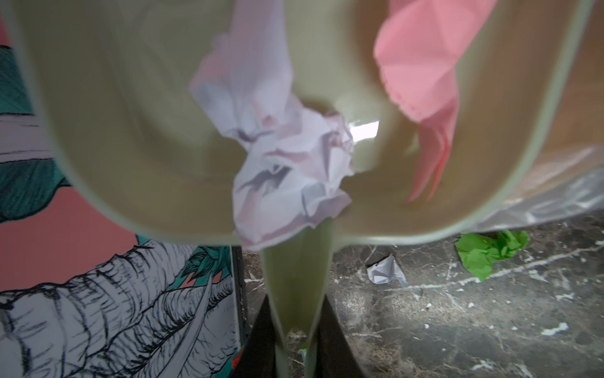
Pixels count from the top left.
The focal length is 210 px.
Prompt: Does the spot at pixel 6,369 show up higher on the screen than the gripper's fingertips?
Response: No.

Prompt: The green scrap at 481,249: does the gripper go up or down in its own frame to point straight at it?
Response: Down.

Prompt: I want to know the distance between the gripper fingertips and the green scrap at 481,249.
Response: 338 millimetres.

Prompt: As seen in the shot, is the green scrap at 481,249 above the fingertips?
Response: Yes.

